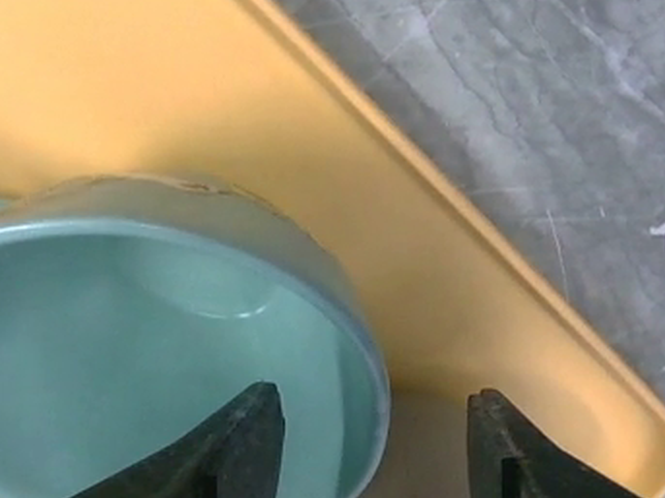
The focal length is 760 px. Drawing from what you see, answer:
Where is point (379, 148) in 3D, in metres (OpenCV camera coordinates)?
(0.011, -0.023, 0.180)

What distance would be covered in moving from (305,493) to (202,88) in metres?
0.093

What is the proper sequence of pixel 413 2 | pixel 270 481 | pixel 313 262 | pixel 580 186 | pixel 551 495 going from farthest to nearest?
1. pixel 580 186
2. pixel 413 2
3. pixel 313 262
4. pixel 270 481
5. pixel 551 495

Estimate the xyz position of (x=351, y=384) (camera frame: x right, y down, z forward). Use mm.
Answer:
(4, 29, 159)

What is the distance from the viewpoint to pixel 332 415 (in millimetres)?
171

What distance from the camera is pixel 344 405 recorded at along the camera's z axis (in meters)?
0.166

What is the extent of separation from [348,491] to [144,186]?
74 millimetres

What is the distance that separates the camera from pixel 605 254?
0.197 metres

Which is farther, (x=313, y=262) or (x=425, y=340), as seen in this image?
(x=425, y=340)

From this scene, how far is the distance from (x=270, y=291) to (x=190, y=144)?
0.138ft

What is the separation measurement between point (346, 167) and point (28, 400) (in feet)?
0.289

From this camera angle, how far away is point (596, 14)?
164mm

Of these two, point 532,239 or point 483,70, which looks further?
point 532,239

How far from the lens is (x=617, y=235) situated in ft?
0.634

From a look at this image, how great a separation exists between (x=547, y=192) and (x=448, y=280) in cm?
3.4

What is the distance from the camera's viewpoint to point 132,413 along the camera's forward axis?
0.184 meters

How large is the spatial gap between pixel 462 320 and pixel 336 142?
62 millimetres

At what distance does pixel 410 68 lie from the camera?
17.3cm

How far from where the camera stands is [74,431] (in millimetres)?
175

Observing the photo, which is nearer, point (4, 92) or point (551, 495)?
point (551, 495)

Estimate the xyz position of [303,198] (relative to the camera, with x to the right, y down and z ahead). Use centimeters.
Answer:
(-0.7, -1.2, 18.9)

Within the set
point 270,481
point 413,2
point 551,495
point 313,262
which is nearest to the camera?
point 551,495

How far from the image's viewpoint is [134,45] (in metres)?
0.171
